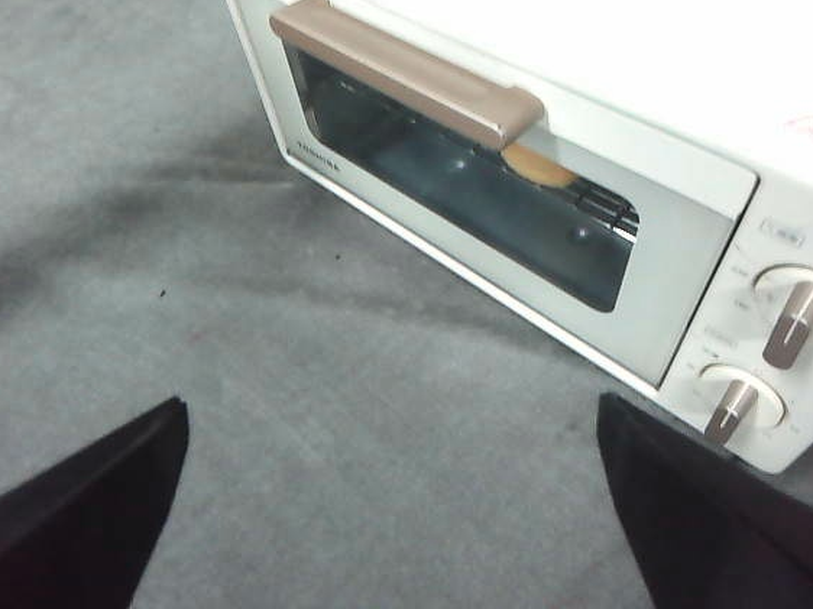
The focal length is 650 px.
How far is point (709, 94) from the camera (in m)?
0.220
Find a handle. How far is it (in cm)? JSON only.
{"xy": [491, 113], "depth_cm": 24.6}
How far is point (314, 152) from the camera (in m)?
0.464
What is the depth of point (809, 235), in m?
0.207
